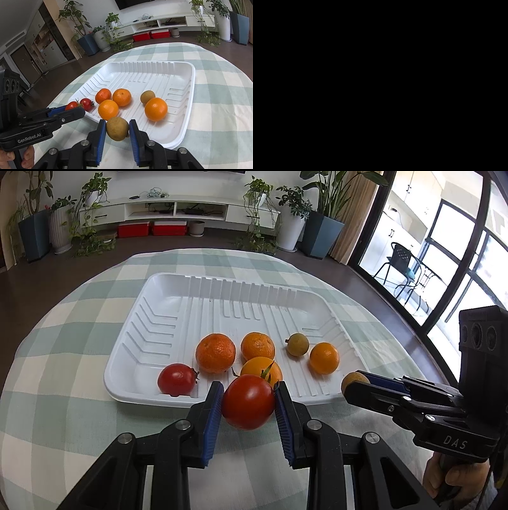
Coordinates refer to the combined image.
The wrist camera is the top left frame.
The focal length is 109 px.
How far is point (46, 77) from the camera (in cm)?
350.3
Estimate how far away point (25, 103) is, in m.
2.723
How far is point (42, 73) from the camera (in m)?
4.459
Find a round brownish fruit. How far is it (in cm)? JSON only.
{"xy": [117, 128], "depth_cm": 11.0}
